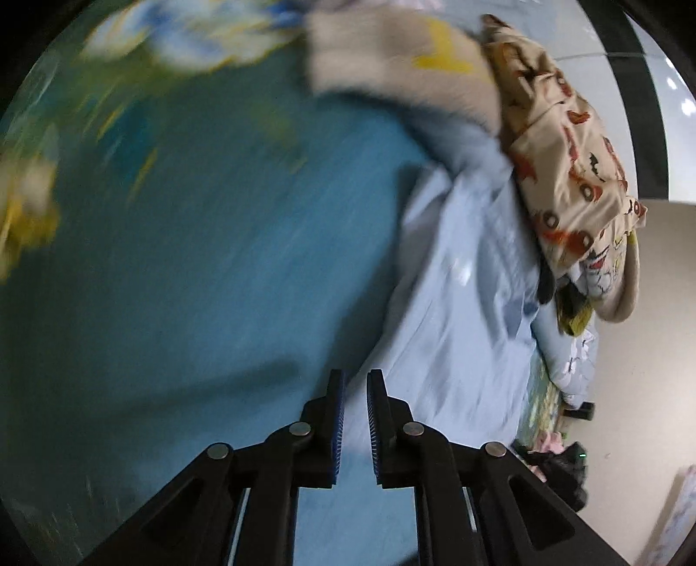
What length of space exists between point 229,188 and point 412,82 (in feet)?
0.47

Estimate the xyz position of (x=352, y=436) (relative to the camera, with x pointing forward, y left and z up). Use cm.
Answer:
(15.6, -0.1, -8.6)

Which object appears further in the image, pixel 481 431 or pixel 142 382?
pixel 481 431

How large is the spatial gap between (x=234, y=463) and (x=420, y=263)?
0.525ft

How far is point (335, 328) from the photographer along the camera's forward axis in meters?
0.15

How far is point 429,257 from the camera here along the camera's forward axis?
0.18 metres

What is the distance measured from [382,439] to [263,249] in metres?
0.10

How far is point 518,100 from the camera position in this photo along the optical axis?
0.548 feet

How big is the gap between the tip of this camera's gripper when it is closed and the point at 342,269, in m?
0.06

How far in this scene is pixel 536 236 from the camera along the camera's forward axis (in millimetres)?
247

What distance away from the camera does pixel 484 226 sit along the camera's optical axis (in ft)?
0.76

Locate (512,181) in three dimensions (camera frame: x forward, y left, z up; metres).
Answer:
(0.211, -0.160, 0.118)

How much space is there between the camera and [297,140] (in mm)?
128

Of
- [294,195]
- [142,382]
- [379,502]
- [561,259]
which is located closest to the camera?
[142,382]

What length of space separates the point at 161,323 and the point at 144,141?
0.09 metres

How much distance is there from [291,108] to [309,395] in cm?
16.4

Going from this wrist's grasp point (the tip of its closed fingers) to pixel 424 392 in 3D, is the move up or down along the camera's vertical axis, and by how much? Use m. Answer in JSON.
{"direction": "down", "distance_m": 0.034}

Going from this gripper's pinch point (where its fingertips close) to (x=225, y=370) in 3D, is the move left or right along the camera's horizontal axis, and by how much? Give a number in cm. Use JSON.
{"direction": "left", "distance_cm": 5.7}

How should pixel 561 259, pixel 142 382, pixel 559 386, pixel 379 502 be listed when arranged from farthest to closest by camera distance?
pixel 559 386, pixel 561 259, pixel 379 502, pixel 142 382

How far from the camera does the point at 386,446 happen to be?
0.235 ft

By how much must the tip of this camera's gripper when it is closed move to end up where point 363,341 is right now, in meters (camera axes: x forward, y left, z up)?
(0.032, -0.009, 0.010)

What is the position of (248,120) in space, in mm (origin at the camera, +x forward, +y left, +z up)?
(110, 53, 95)

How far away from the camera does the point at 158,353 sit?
9.3cm

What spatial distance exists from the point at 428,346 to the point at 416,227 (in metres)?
0.09

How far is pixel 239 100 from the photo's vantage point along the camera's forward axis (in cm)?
10.5
